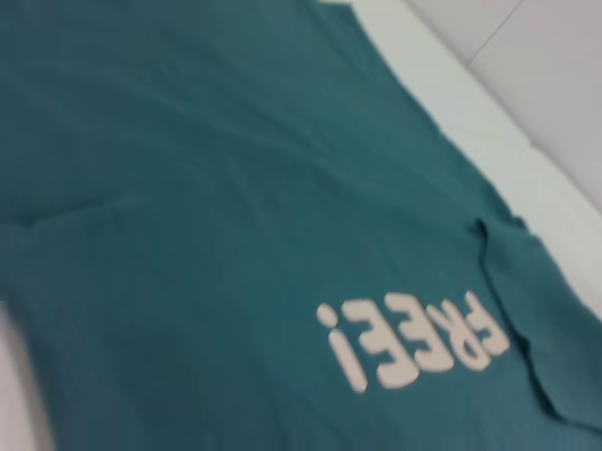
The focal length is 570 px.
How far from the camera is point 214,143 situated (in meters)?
0.365

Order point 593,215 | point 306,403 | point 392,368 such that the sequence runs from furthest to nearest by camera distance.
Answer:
point 593,215 > point 392,368 > point 306,403

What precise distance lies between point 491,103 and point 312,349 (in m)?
0.717

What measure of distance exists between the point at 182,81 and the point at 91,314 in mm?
215

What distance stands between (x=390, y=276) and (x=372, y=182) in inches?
4.13

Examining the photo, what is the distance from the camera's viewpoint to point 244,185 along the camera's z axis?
1.153 ft

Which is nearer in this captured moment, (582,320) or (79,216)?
(79,216)

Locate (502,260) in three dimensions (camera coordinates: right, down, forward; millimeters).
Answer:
(178, 27, 495)

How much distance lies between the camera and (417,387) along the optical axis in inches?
12.36

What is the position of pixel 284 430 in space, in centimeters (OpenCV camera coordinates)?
(-0.4, 8.4, 24.0)

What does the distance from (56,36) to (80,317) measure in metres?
0.202

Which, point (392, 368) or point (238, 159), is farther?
point (238, 159)

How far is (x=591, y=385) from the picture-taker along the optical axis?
43.2cm

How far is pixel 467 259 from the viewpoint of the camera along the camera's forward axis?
461 millimetres

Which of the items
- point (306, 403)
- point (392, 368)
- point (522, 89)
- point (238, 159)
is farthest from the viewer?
point (522, 89)

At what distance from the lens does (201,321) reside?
10.11 inches

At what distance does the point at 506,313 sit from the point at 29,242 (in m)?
0.340

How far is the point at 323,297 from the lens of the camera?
0.321 metres

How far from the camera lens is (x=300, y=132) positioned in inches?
17.47

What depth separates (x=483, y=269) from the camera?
18.40 inches

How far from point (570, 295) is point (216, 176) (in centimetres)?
35.3

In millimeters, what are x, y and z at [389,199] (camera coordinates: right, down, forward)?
(75, -24, 453)
